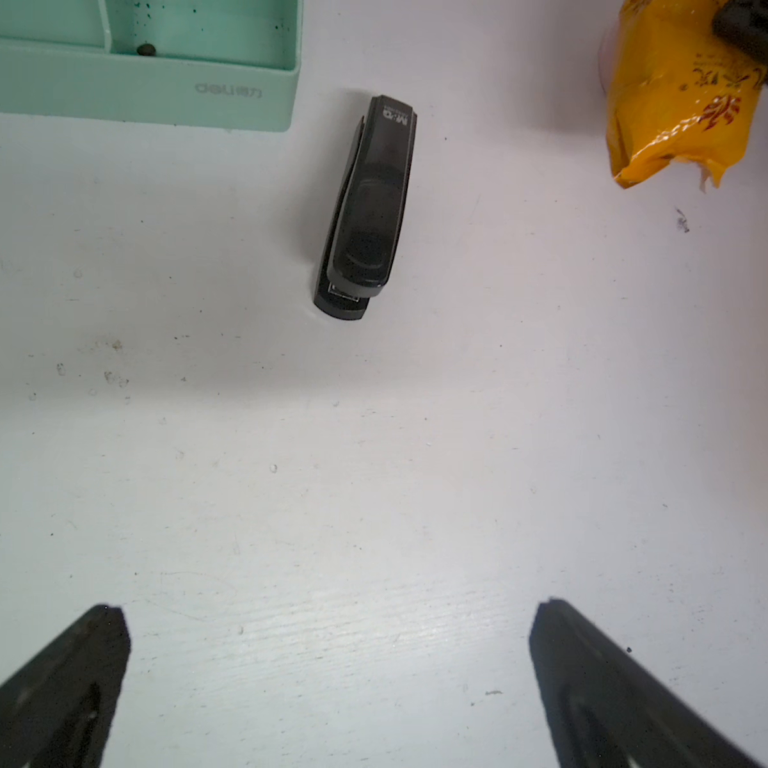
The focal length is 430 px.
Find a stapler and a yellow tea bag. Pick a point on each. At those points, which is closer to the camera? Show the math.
Stapler: at (367, 205), depth ≈ 20.3 cm
Yellow tea bag: at (676, 94), depth ≈ 17.5 cm
Comparison: 17.5 < 20.3
Answer: yellow tea bag
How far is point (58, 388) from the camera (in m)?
0.21
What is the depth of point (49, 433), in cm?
20.7
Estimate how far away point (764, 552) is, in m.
0.28
